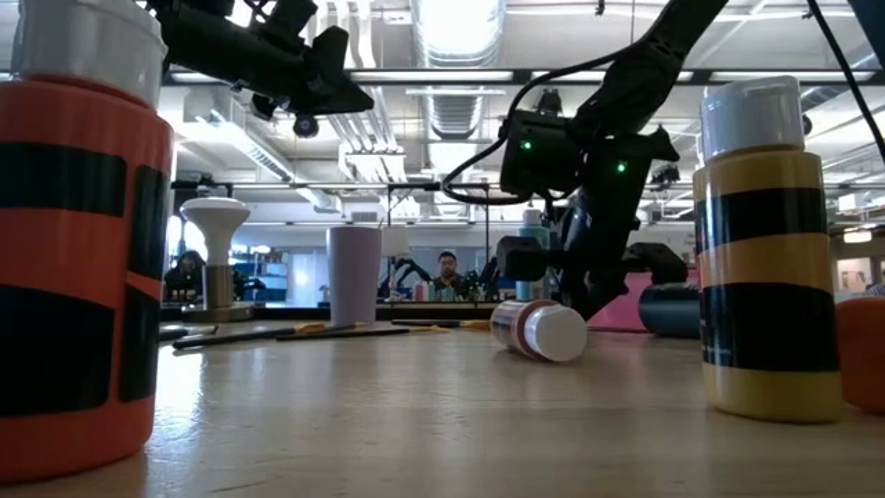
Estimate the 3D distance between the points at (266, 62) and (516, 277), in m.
0.314
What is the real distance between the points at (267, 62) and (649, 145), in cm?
35.9
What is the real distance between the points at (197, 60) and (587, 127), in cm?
35.7
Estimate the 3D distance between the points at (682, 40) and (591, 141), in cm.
12.0
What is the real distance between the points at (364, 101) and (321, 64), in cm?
11.3
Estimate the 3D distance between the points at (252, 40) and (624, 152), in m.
0.354
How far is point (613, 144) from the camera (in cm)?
40.3
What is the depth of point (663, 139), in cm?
38.4
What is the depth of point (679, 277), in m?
0.438
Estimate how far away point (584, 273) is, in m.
0.435
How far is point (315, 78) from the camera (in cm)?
40.8
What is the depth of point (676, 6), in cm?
40.6
